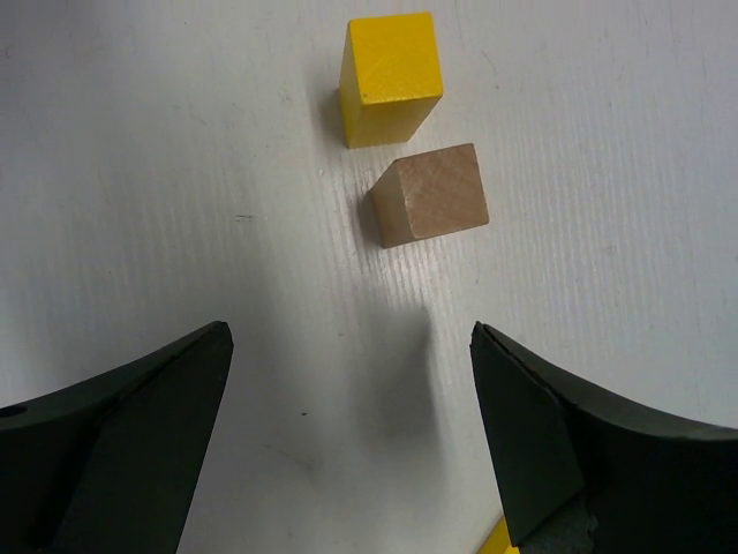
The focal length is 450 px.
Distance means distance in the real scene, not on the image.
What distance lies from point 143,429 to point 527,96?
18.1 cm

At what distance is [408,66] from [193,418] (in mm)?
113

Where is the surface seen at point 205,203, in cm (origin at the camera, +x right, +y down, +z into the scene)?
(-6.1, -3.0, 16.9)

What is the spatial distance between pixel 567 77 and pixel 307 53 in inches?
4.25

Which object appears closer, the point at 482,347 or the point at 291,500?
the point at 482,347

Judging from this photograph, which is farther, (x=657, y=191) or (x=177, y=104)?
(x=657, y=191)

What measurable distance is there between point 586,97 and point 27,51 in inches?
8.47

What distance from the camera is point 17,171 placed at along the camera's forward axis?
0.16 m

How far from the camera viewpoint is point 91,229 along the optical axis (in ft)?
0.54

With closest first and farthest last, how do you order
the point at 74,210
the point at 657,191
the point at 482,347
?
the point at 482,347, the point at 74,210, the point at 657,191

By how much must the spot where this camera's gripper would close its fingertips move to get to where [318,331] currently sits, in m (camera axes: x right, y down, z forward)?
(-0.013, 0.002, 0.027)

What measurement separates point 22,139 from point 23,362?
81 millimetres

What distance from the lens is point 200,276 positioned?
170 millimetres

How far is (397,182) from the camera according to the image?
0.13 m

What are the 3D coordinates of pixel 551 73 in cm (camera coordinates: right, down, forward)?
(7.6, -8.8, 18.6)

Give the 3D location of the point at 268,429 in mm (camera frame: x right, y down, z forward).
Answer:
(-39, 57, 175)

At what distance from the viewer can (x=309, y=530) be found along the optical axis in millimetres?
178

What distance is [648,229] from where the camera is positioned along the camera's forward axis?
0.20 metres

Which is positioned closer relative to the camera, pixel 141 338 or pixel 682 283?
pixel 141 338

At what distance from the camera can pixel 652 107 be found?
0.19 metres

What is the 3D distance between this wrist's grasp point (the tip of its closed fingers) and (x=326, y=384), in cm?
3.8

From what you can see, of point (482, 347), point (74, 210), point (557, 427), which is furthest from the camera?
point (74, 210)

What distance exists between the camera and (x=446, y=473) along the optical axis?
0.19m

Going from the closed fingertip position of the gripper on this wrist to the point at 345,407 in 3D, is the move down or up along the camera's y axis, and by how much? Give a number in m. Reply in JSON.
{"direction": "down", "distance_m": 0.033}

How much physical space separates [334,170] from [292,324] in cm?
6.2

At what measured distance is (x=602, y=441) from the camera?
6.8cm

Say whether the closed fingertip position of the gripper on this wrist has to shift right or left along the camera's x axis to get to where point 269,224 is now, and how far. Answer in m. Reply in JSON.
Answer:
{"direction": "left", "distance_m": 0.032}
